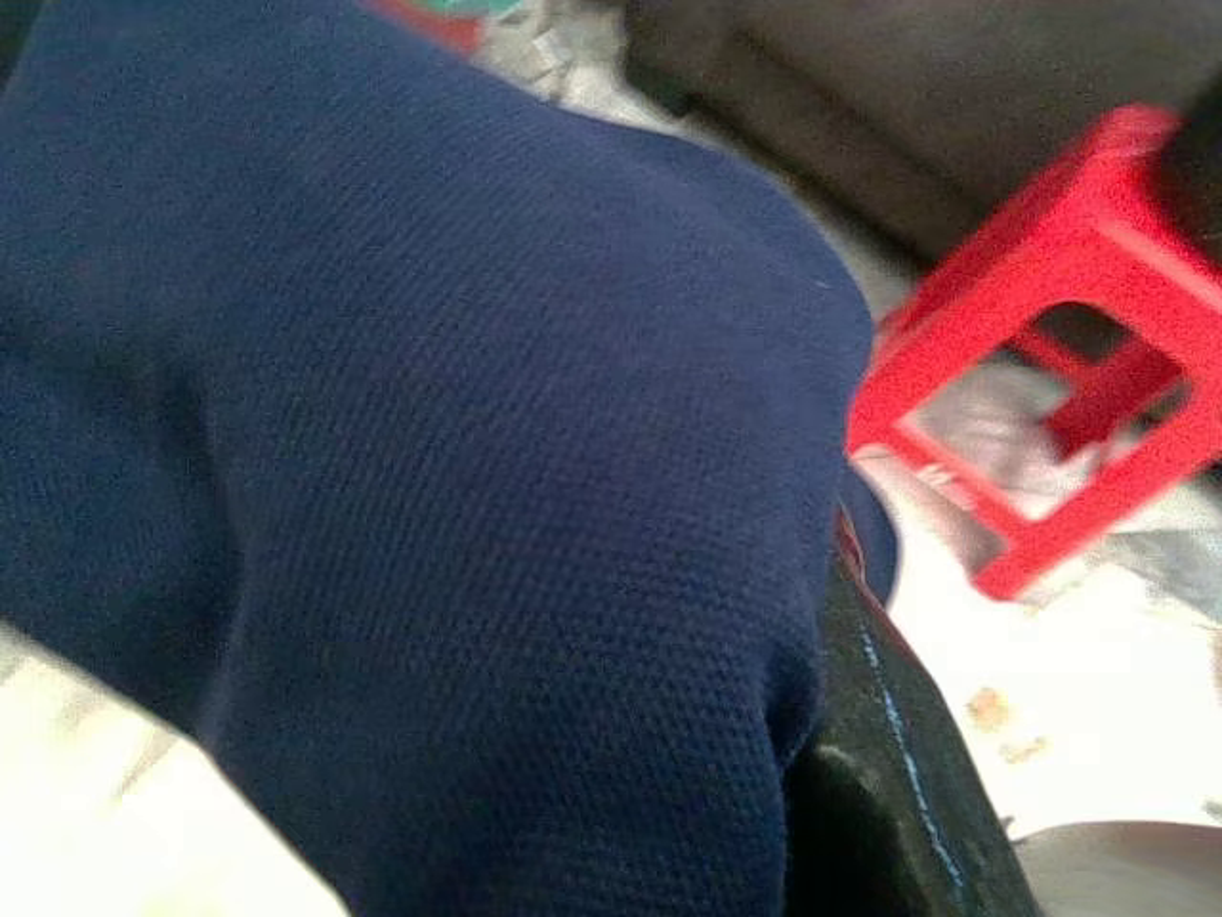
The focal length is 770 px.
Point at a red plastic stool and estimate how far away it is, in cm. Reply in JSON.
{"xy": [1089, 237], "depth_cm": 67.9}
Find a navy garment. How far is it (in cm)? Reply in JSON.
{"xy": [426, 390], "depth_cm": 5.8}
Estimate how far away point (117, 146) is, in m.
0.07
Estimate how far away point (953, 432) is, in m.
1.01
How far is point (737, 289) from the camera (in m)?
0.07
